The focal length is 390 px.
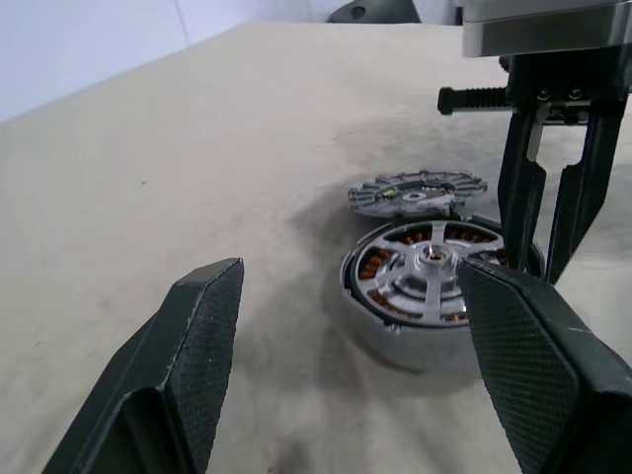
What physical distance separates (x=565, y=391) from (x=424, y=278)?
0.124 meters

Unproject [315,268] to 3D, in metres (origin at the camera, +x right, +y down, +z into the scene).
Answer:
(-0.002, 0.018, 0.237)

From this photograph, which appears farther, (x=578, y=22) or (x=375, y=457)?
(x=375, y=457)

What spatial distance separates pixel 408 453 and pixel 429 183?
0.166m

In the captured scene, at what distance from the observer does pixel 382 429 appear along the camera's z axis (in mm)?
158

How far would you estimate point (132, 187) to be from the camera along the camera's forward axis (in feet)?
1.121

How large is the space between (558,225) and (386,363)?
9.4 centimetres

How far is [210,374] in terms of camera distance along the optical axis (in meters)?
0.077

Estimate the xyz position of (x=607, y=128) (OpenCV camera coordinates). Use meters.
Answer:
(0.108, -0.042, 0.146)

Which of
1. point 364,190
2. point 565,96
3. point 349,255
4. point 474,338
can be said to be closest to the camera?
point 474,338

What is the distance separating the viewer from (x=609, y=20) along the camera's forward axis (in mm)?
116

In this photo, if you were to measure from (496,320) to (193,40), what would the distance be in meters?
0.901

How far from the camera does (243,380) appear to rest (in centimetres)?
18.3

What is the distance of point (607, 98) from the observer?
140 millimetres

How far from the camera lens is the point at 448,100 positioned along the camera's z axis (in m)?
0.201

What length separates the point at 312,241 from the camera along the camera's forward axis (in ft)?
0.842

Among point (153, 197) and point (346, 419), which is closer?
point (346, 419)
